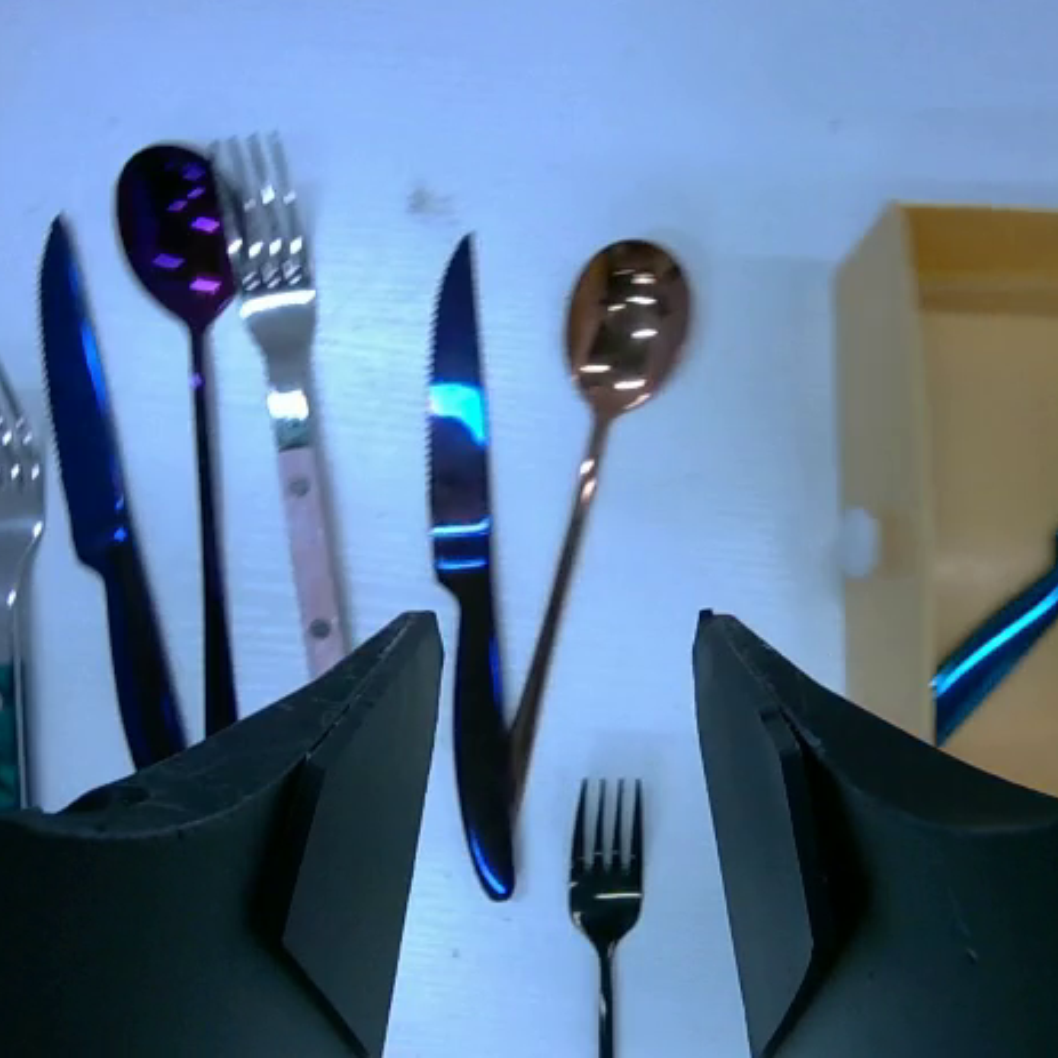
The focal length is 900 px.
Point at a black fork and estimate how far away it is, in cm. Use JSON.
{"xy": [606, 839], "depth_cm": 28.9}
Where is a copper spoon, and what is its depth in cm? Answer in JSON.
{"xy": [629, 327], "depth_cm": 27.6}
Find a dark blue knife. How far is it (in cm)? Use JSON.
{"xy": [458, 487], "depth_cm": 29.6}
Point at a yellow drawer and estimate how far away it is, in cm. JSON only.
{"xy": [883, 396], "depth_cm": 25.9}
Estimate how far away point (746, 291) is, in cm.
30.1
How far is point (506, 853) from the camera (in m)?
0.29
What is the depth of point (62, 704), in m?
0.29
